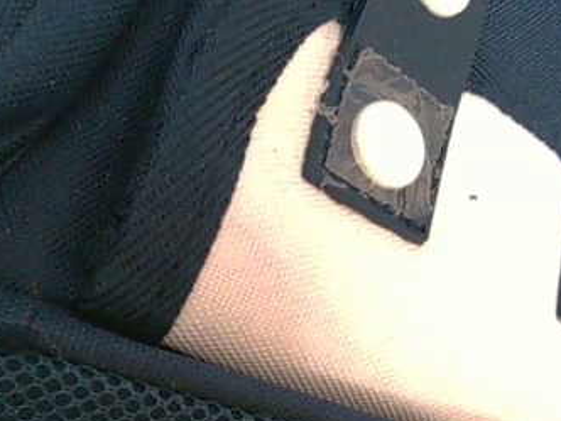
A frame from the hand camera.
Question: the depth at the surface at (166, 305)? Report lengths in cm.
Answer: I'd estimate 8.3 cm.

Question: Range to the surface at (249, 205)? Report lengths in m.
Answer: About 0.088 m from the camera.

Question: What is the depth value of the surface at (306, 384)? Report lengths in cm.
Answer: 8.8 cm.

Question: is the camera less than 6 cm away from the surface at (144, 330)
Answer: No

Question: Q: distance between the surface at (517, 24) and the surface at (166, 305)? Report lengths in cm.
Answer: roughly 8.3 cm

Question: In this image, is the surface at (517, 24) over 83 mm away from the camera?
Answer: Yes

